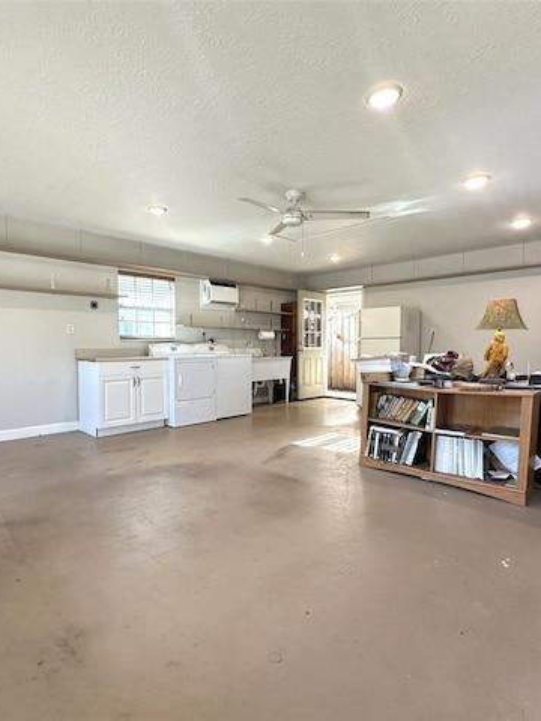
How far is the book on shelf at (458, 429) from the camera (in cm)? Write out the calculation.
Edge pixels: (436, 428), (480, 430)
Actual size ≈ 34.5 cm
Size in the image = √((480 − 436)² + (430 − 428)²) = 44 px
Focal length ≈ 400 px
Distance from the camera = focal length × actual size ÷ size in the image = 400 × 34.5 ÷ 44 = 313.6 cm
